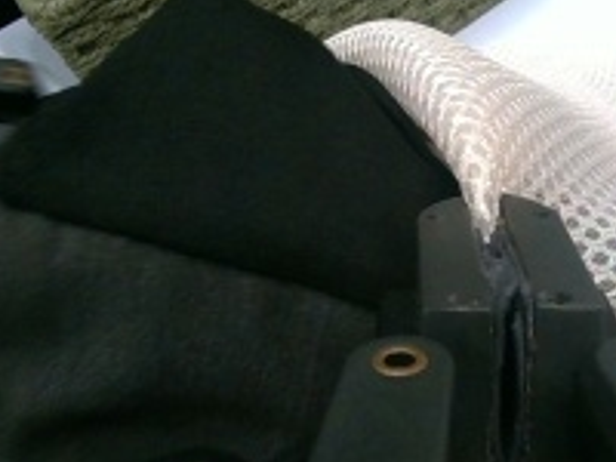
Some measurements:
Input: depth from camera for the point at column 340, row 97
a) 14.2 centimeters
b) 6.7 centimeters
c) 30.4 centimeters
d) 64.8 centimeters
Output: a
Input: Give me the range from the camera to the point at column 207, row 355.
a) 1.3 centimeters
b) 5.5 centimeters
c) 11.1 centimeters
d) 2.7 centimeters
Output: c
Input: Compute the norm of the vector from the point at column 235, row 143 to the point at column 469, row 10.
a) 27.4 centimeters
b) 56.4 centimeters
c) 13.3 centimeters
Output: a
Input: Say the depth of the point at column 235, row 143.
a) 12.8 centimeters
b) 3.0 centimeters
c) 6.2 centimeters
Output: a
Input: What is the depth value of the point at column 469, row 10?
a) 35.9 centimeters
b) 22.9 centimeters
Output: a
Input: Say the depth of the point at column 568, row 441.
a) 7.4 centimeters
b) 3.9 centimeters
Output: a
Input: I want to know how far the point at column 269, row 380 is from the camera.
a) 5.2 centimeters
b) 11.1 centimeters
c) 2.4 centimeters
Output: b
